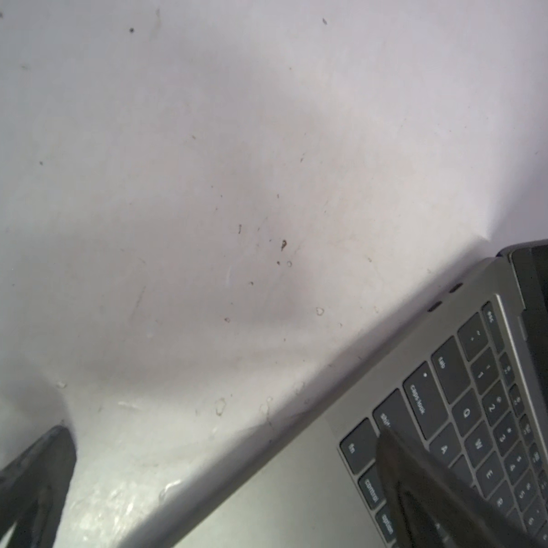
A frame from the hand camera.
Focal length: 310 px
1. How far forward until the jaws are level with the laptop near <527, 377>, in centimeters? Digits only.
5.7
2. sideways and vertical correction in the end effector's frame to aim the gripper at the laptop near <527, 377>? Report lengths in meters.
right by 0.155, then down by 0.031
